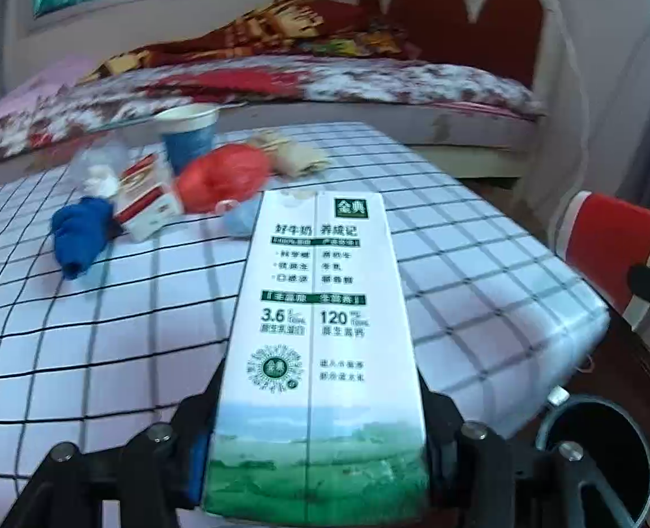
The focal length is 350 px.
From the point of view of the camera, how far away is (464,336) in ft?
0.681

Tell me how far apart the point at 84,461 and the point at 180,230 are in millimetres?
259

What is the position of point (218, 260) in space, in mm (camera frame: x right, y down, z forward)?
(-83, -3, 263)

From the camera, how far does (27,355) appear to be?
0.549ft

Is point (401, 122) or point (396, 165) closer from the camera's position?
point (396, 165)

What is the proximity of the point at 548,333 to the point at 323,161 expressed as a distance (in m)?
0.289

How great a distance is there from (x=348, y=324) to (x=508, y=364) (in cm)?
14.9

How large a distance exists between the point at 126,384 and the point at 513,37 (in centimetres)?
132.3

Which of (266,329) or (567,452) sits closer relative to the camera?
(567,452)

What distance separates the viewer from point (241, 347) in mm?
93

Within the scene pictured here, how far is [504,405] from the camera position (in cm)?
18.3

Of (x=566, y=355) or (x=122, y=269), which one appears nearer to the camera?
(x=566, y=355)

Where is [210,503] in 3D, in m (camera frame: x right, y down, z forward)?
(-0.026, 0.055, 0.063)

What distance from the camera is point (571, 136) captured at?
32.53 inches

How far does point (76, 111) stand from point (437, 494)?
71.2 centimetres

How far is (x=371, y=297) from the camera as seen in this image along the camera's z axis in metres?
0.107

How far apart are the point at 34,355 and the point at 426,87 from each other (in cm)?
84.5

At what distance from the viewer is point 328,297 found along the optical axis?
0.106m

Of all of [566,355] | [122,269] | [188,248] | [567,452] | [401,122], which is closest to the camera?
[567,452]

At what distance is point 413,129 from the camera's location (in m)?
0.744

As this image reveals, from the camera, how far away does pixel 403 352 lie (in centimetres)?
9.4

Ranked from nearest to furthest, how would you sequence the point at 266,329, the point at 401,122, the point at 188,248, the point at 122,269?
1. the point at 266,329
2. the point at 122,269
3. the point at 188,248
4. the point at 401,122

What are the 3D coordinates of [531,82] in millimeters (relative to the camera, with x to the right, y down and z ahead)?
(667, -590, 860)
